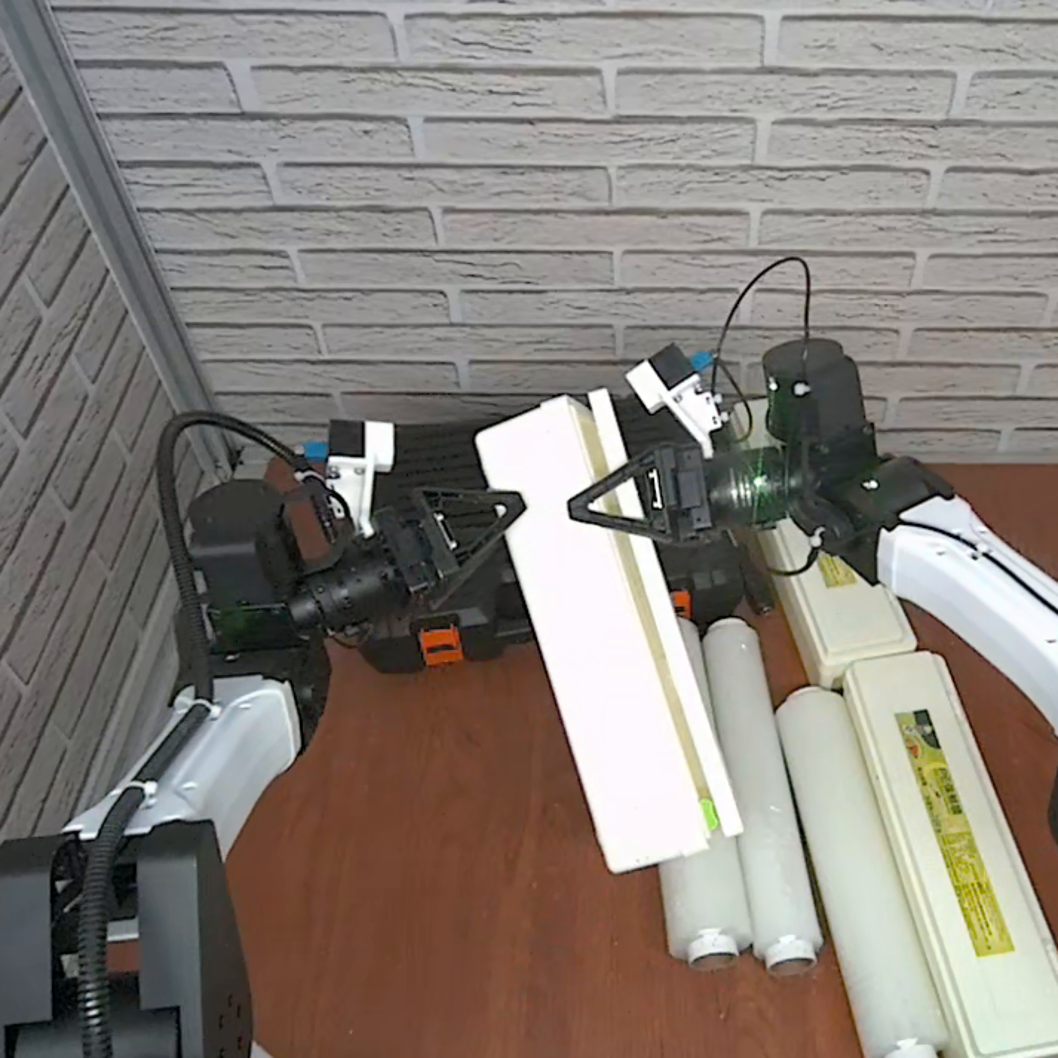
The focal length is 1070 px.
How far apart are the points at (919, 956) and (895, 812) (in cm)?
11.1
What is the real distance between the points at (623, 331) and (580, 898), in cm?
58.8
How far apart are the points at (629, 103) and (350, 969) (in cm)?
77.7
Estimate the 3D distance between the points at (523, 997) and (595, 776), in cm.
22.3
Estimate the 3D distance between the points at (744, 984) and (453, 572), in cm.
41.5
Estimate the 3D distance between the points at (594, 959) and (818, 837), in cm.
21.0
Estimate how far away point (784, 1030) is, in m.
0.84
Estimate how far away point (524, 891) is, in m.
0.91
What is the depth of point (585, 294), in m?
1.12
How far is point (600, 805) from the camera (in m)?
0.77
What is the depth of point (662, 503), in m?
0.75
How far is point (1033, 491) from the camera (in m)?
1.22
